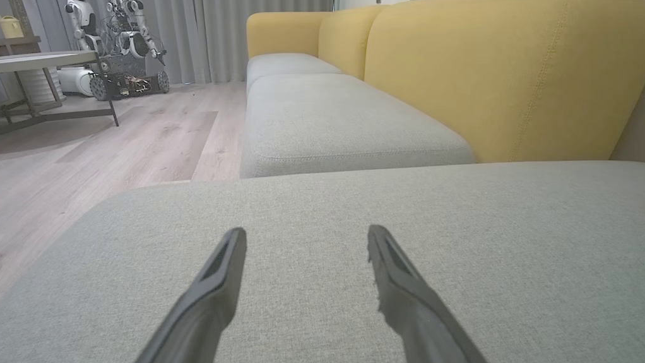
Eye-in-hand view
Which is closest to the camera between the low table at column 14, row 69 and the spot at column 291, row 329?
spot at column 291, row 329
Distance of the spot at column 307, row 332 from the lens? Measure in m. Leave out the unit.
0.232
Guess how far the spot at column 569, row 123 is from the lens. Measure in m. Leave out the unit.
0.702
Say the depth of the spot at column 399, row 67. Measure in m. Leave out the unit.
1.273
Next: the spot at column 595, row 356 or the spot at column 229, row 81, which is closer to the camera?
spot at column 595, row 356
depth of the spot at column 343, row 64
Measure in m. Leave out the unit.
2.019
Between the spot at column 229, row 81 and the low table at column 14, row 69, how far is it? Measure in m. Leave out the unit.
2.276
